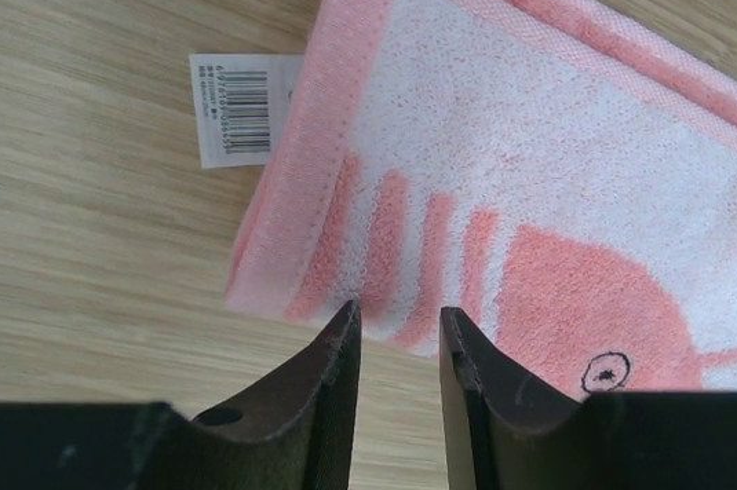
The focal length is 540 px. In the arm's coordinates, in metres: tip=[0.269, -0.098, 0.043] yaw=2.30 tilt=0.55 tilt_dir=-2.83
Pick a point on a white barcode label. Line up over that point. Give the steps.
White barcode label: at (241, 90)
Spot straight below the gripper: (384, 278)
Gap right in the picture ≈ -0.038 m
Gap up in the picture ≈ 0.058 m
Picture right, in the arm's axes = (cos(yaw), sin(yaw)) = (cos(2.30), sin(2.30)) = (-0.666, 0.746)
Picture up, in the arm's axes = (-sin(yaw), cos(yaw)) = (-0.746, -0.666)
Move = gap right × picture right + gap up × picture up = -0.038 × (-0.666, 0.746) + 0.058 × (-0.746, -0.666) = (-0.018, -0.067) m
Goal = tip + move = (0.269, -0.098) + (-0.018, -0.067) = (0.251, -0.165) m
Distance to move = √((-0.018)² + (-0.067)²) = 0.069 m
Lined up to begin with (within 0.02 m)? 0.069 ≥ 0.02, so no
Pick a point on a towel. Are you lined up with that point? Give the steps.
Towel: at (502, 152)
Spot straight below the gripper: (384, 278)
Gap right in the picture ≈ 0.037 m
Gap up in the picture ≈ 0.038 m
Picture right, in the arm's axes = (cos(yaw), sin(yaw)) = (cos(2.30), sin(2.30)) = (-0.666, 0.746)
Picture up, in the arm's axes = (-sin(yaw), cos(yaw)) = (-0.746, -0.666)
Move = gap right × picture right + gap up × picture up = 0.037 × (-0.666, 0.746) + 0.038 × (-0.746, -0.666) = (-0.053, 0.002) m
Goal = tip + move = (0.269, -0.098) + (-0.053, 0.002) = (0.216, -0.096) m
Distance to move = √((-0.053)² + 0.002²) = 0.053 m
Lined up (within 0.02 m)? 0.053 ≥ 0.02, so no
